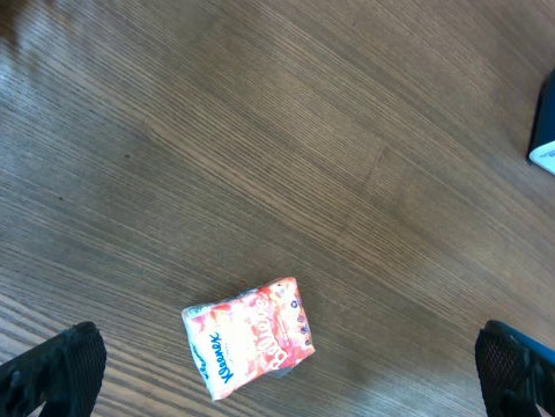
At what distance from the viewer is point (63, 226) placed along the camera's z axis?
0.751 feet

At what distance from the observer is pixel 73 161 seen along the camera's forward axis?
0.23 metres

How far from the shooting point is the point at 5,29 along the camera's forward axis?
0.742ft

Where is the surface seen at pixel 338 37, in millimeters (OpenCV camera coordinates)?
(50, -140, 306)

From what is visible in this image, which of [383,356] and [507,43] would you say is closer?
[383,356]

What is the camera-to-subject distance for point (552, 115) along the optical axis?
0.36 m

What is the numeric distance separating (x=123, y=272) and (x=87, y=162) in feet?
0.23

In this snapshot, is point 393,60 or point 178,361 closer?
point 178,361

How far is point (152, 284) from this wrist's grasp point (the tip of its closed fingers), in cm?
17.1

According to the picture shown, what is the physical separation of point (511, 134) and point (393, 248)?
0.19 m

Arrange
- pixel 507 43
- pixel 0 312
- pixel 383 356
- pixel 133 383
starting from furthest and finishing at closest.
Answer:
pixel 507 43 > pixel 383 356 > pixel 133 383 > pixel 0 312

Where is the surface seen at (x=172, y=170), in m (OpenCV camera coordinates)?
(-0.069, -0.025, 0.253)

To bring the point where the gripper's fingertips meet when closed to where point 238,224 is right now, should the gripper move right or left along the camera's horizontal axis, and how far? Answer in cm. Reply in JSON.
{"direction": "left", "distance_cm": 3.0}

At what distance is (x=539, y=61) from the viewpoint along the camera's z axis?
393 mm

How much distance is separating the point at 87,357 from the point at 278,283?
0.16 metres

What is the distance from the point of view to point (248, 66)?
10.89 inches

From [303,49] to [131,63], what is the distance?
0.13m

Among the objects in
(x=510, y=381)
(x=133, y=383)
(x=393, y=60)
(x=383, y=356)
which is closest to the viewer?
(x=510, y=381)

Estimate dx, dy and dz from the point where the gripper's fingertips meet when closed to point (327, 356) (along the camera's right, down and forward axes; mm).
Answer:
(35, 78, 187)

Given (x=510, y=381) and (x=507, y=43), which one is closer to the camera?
(x=510, y=381)

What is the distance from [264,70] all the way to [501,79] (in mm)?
256

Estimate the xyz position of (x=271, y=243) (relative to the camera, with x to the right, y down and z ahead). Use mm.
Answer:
(-4, 25, 273)

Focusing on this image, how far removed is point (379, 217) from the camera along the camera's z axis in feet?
1.01

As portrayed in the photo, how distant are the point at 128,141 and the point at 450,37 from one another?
30.5 centimetres

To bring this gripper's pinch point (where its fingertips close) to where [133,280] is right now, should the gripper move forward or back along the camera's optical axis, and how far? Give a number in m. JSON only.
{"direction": "forward", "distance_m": 0.145}

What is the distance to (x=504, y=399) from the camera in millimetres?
81

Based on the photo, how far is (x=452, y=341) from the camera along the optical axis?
32.5cm
